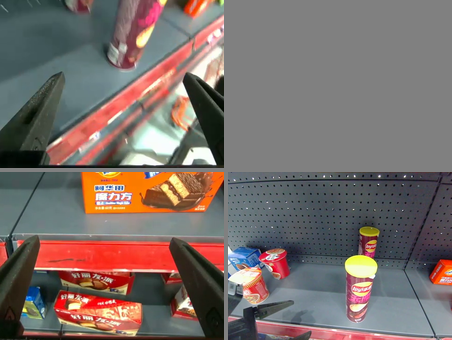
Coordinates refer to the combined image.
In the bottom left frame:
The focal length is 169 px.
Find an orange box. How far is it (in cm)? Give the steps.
Location: (156, 182)
Edge pixels: (82, 184), (221, 184)
Size in pixels = 221 - 82 = 139 px
Physical size ≈ 17.6 cm
Distance = focal length · physical size / size in pixels = 169 · 17.6 / 139 = 21.4 cm
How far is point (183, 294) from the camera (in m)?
0.487
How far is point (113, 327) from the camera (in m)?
0.494
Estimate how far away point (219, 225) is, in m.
0.227
